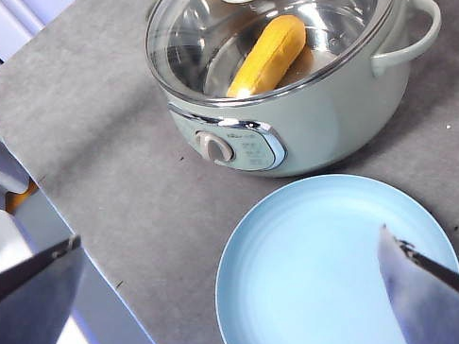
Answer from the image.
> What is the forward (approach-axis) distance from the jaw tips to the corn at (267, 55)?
324 mm
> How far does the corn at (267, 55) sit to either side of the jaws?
34 mm right
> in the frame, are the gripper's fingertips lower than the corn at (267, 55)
yes
